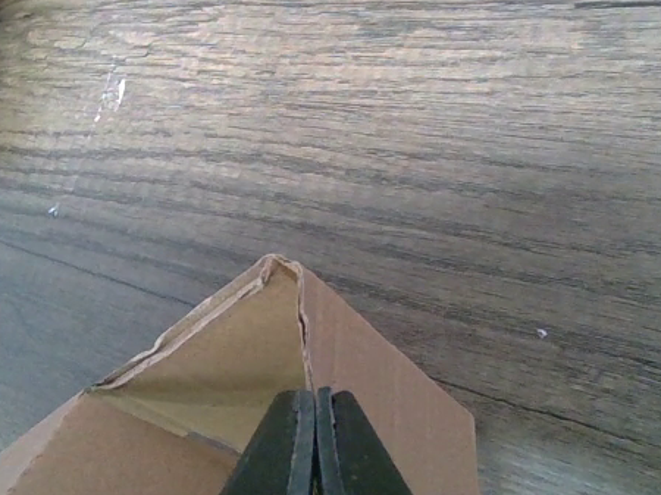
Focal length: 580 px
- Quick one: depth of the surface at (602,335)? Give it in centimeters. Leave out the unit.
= 16.2
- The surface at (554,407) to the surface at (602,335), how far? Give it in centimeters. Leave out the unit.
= 2.4
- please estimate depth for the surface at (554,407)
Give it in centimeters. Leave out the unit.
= 16.4
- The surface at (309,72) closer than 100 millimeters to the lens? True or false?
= false
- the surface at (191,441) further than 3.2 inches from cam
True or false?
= true
